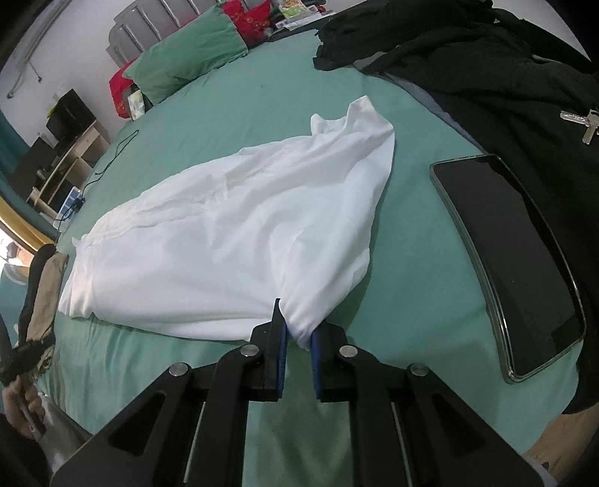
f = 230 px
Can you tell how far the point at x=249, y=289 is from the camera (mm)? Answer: 151 mm
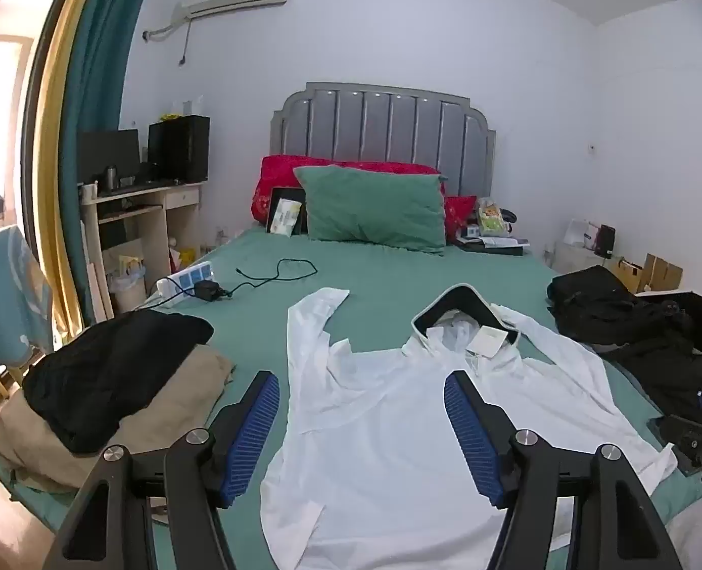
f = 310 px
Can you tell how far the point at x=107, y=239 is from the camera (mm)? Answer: 1429 mm
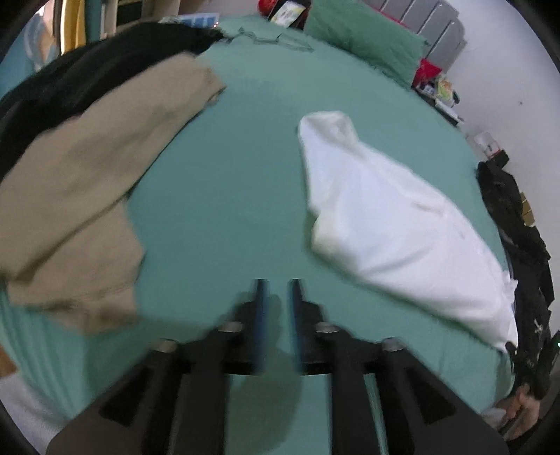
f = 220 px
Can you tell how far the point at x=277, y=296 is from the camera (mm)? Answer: 145 mm
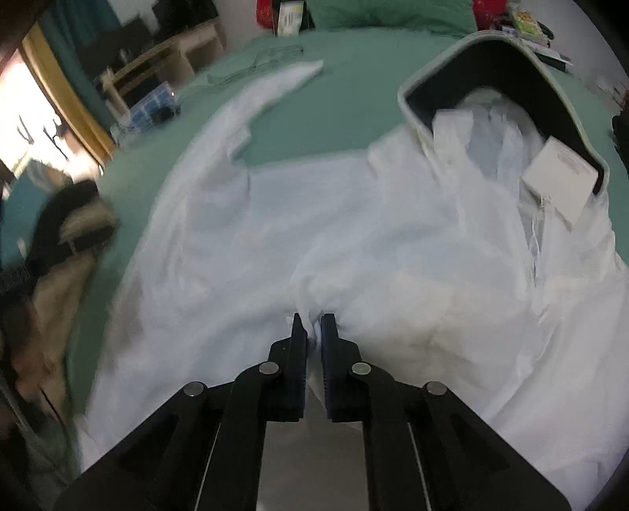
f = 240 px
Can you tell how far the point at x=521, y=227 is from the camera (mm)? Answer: 115 mm
